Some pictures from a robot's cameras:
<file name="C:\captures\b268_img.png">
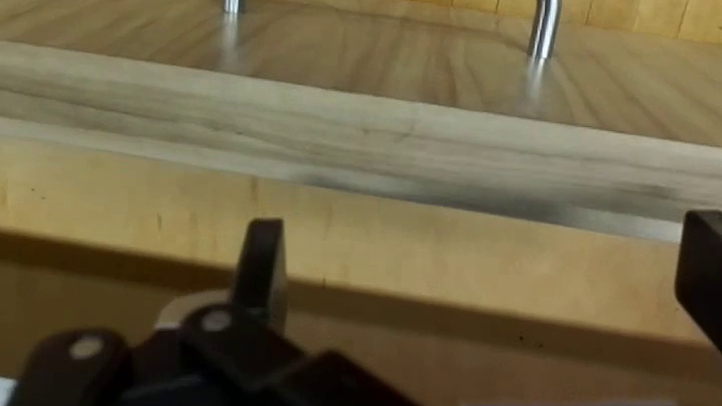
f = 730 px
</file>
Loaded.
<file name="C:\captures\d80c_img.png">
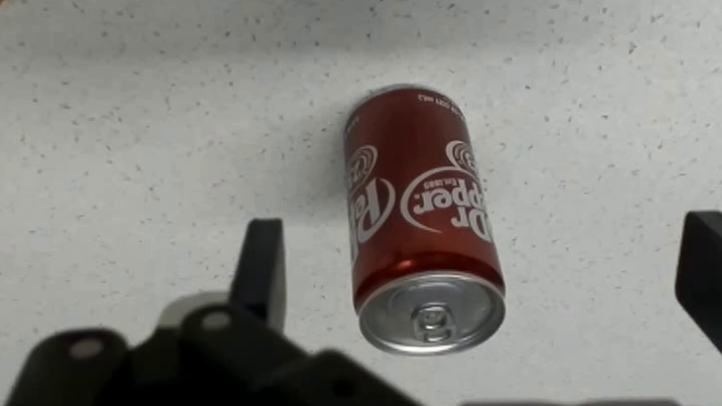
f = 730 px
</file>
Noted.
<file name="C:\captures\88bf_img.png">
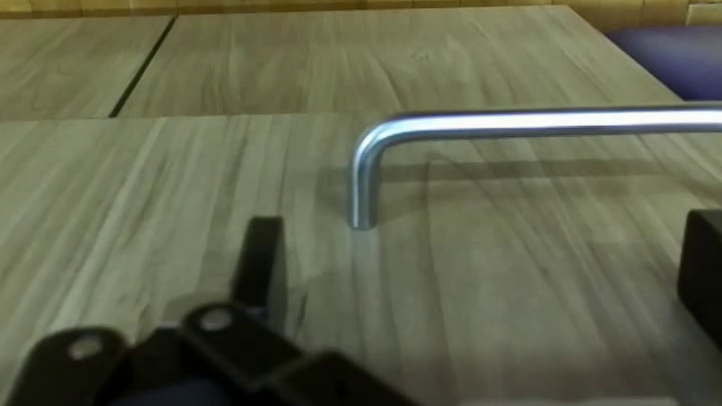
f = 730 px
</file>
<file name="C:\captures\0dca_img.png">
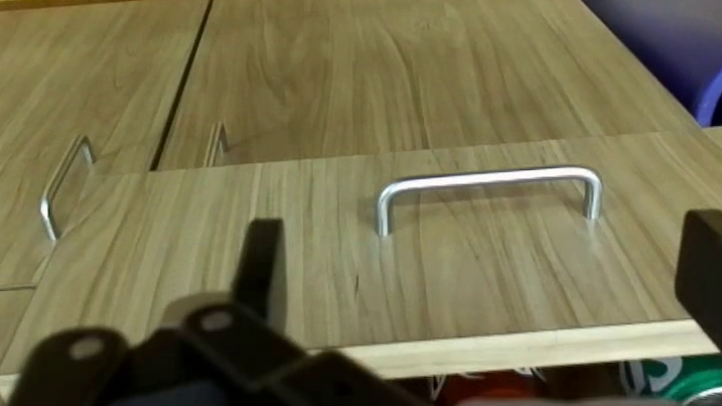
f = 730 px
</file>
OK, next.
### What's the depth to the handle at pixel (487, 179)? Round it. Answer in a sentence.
I'd estimate 35 cm.

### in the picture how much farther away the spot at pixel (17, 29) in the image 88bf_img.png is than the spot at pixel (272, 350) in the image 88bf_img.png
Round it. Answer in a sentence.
That's about 65 cm.

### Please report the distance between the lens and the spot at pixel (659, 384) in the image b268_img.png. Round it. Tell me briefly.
Looks like 32 cm.

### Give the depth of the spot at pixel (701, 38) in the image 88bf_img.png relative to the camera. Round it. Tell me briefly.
Around 78 cm.

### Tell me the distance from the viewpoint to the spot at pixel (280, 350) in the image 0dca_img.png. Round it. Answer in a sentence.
The camera is 10 cm from the spot at pixel (280, 350) in the image 0dca_img.png.

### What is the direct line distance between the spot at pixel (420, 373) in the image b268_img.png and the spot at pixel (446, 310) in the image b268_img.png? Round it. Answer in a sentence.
It comes to 3 cm.

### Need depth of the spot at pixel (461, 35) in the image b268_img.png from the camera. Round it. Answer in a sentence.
It's about 25 cm away.

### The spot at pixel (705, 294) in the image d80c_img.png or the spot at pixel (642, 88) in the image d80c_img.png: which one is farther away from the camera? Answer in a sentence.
The spot at pixel (642, 88) in the image d80c_img.png is farther.

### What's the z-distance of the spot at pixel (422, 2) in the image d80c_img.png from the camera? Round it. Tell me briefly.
Somewhere near 29 cm.

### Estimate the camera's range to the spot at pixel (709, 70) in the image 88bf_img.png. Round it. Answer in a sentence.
I'd say 64 cm.

